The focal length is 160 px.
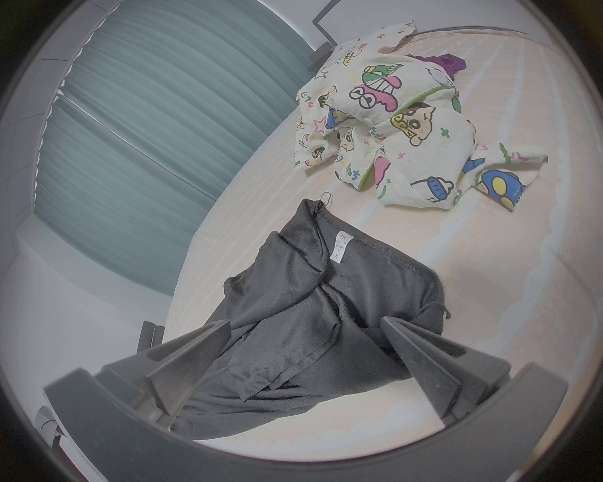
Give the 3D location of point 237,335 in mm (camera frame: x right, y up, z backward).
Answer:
(-86, -127, -193)

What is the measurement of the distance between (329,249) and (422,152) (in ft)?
0.40

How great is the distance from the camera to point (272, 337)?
15.2 cm

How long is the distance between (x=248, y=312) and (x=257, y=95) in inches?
64.23

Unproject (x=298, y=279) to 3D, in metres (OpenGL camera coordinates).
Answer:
(-0.003, -0.038, -0.162)

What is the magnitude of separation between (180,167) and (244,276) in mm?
1548

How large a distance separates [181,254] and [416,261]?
2.18 m

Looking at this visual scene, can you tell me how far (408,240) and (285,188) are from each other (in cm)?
27.6

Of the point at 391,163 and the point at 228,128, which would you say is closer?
the point at 391,163

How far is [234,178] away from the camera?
1.04 metres

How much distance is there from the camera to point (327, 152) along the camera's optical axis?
23.6 centimetres

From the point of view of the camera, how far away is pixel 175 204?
52.95 inches

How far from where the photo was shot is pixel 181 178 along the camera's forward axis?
4.039 ft

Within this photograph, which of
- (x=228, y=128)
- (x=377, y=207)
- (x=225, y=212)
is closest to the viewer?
(x=377, y=207)

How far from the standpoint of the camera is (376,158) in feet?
0.45

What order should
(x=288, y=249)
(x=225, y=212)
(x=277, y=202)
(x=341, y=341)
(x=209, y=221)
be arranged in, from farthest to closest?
(x=209, y=221) → (x=225, y=212) → (x=277, y=202) → (x=288, y=249) → (x=341, y=341)

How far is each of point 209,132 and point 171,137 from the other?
1.126ft

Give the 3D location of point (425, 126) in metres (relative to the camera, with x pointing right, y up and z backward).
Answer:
(0.094, 0.088, -0.088)

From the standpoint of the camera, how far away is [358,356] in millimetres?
94

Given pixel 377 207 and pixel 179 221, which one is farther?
pixel 179 221

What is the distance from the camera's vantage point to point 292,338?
0.440ft

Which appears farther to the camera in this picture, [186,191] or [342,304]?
[186,191]

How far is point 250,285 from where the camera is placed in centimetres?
22.1
